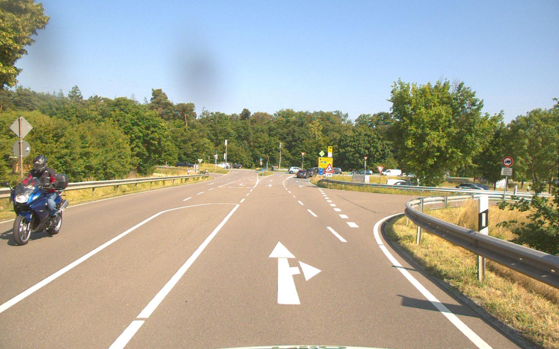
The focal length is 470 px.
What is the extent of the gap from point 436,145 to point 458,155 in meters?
2.43

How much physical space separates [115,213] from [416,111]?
30.6 meters

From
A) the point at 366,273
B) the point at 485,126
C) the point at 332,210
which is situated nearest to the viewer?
the point at 366,273

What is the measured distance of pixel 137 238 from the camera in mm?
10431

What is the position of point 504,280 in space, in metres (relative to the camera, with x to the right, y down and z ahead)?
(3.66, 1.72, 7.79)

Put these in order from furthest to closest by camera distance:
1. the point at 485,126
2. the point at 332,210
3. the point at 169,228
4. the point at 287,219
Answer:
1. the point at 485,126
2. the point at 332,210
3. the point at 287,219
4. the point at 169,228

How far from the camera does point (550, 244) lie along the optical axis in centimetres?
1219

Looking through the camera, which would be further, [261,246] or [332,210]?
[332,210]

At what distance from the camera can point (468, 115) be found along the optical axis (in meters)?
40.0

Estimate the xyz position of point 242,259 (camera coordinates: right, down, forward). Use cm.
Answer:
(-74, 147, 827)

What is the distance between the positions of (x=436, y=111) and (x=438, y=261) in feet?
113

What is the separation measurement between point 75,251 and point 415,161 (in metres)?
37.2

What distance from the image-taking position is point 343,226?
1385cm

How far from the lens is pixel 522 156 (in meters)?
47.5

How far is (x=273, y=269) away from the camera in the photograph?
7449 millimetres

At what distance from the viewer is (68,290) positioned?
5.98 meters

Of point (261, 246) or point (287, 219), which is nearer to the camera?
point (261, 246)

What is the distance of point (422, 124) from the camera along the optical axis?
39723mm

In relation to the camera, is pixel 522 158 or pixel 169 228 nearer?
pixel 169 228

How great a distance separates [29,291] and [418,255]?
261 inches

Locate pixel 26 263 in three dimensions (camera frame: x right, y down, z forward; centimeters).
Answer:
(-412, 141, 753)

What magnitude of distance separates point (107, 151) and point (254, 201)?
31.1 m

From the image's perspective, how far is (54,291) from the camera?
5.86m
